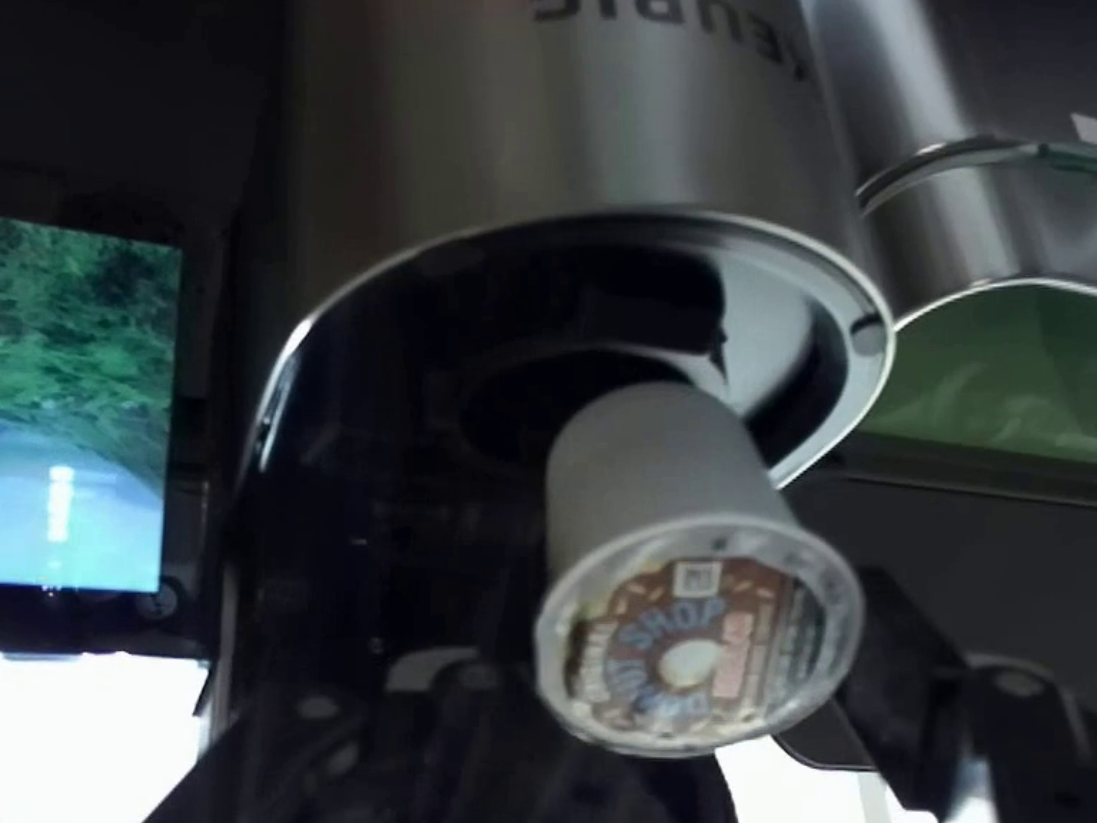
Question: Find the true width of the Donut Shop coffee pod. Reply in plain English.
Answer: 1.7 inches wide.

